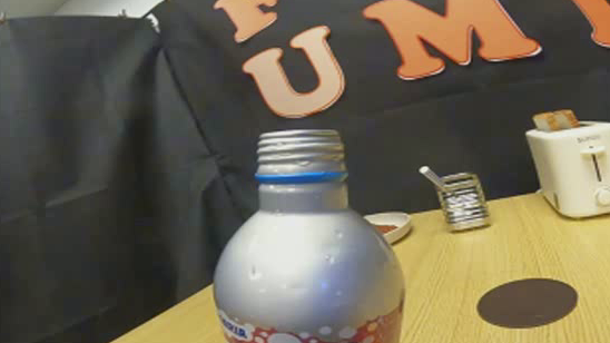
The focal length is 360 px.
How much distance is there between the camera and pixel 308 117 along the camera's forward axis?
1134 millimetres

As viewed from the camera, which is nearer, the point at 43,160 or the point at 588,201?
the point at 588,201

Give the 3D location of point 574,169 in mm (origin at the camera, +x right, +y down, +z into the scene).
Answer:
(405, -24, 443)

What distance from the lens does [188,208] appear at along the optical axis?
3.986 ft

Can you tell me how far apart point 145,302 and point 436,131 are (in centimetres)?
103.3

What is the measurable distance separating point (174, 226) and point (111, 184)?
270 mm

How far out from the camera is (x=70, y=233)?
2.885 ft

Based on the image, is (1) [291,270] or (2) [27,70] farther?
(2) [27,70]

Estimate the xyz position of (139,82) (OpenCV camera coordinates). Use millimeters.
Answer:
(-595, -395, 1213)

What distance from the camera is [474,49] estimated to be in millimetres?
803

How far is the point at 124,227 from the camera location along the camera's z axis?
1.021 m

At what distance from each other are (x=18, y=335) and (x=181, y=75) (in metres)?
1.187

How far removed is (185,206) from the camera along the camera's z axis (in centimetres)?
120.8

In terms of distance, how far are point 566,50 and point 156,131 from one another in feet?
4.181

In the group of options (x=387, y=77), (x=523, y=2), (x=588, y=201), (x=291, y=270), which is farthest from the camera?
(x=387, y=77)

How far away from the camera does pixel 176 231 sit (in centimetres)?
115.9

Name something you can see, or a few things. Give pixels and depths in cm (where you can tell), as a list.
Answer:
- small dish (389, 225)
- white toaster (581, 168): 43.6 cm
- dark round coaster (527, 303)
- small metal holder (462, 201): 61.3 cm
- table (584, 251)
- silver aluminium bottle (308, 306): 9.4 cm

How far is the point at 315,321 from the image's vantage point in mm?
93
